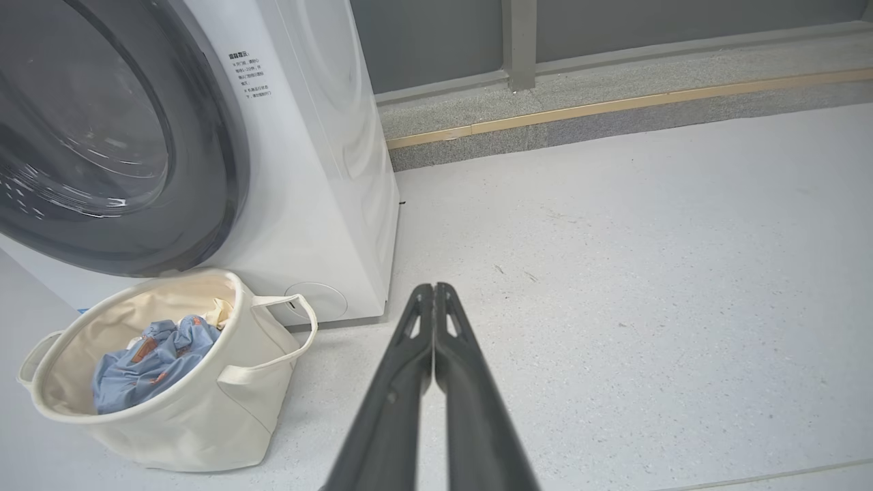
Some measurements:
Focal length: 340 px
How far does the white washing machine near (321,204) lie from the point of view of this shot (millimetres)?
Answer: 477
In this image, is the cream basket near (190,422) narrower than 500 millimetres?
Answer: yep
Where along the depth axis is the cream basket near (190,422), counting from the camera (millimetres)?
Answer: 395
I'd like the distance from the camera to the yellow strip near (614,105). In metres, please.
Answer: 1.019
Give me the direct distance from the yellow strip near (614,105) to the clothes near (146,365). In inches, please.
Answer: 49.1
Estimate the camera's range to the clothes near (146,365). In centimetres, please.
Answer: 42.8
